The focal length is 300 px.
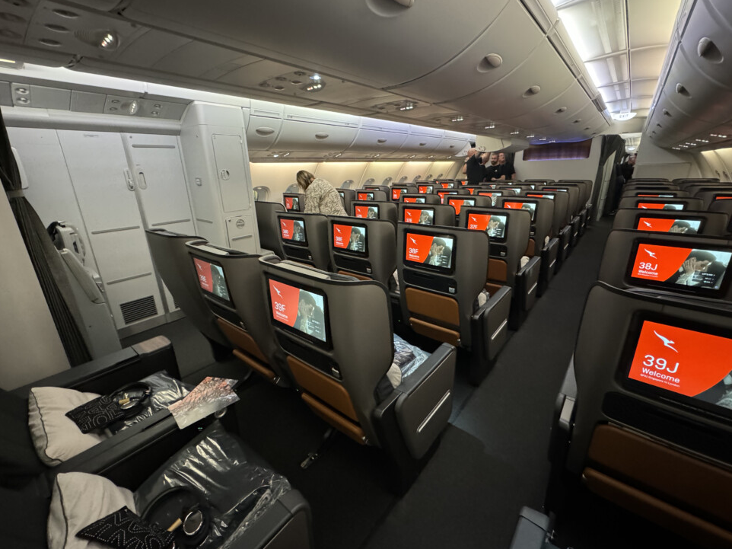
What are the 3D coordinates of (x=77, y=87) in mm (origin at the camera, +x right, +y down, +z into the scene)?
(-2966, -1917, 3074)

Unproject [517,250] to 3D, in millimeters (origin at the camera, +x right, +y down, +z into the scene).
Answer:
(1484, -236, 2990)

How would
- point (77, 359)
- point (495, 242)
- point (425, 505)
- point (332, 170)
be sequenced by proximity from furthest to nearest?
point (332, 170), point (495, 242), point (77, 359), point (425, 505)

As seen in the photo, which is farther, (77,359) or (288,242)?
(288,242)

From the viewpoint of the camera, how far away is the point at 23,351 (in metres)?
1.98

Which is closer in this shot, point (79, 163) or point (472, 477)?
point (472, 477)

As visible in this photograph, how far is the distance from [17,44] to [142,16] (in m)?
1.05

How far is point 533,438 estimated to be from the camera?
2096 mm

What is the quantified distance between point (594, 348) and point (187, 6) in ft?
7.51

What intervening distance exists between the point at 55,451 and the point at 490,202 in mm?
4611

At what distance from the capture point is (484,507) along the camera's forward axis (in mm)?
1694

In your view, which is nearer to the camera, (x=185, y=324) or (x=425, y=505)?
(x=425, y=505)

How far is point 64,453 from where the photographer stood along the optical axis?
3.99 feet

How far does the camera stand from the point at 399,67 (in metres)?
2.37

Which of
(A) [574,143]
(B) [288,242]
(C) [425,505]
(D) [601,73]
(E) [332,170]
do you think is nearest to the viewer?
(C) [425,505]

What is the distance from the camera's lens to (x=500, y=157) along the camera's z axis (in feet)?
30.4

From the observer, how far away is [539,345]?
3177mm

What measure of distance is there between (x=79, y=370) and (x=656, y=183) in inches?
430

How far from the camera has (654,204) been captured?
3685 millimetres

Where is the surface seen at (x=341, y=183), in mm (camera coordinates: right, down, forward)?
(-860, -3149, 10399)

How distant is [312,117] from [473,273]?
5237 millimetres

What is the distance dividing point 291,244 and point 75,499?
3228 millimetres

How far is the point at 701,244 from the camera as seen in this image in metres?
1.83
